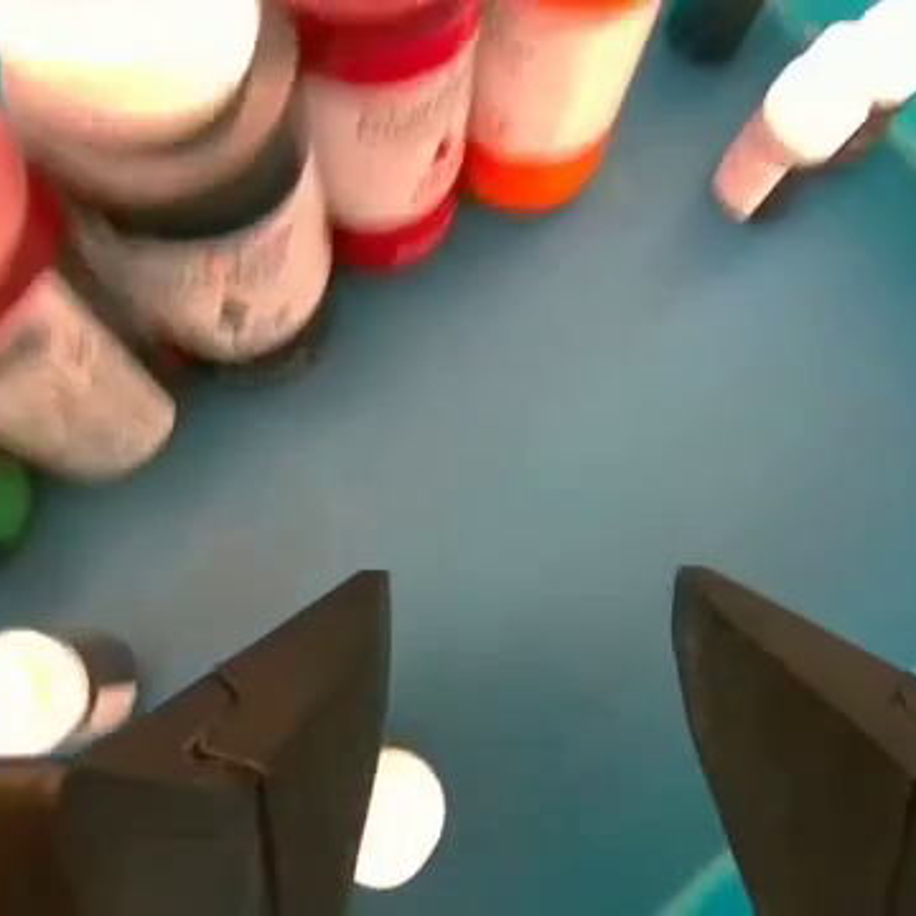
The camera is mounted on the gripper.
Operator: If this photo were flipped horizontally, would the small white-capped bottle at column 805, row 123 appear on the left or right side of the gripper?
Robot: left
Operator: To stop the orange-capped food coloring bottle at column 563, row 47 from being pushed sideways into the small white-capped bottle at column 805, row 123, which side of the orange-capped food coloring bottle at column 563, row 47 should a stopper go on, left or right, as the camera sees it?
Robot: right
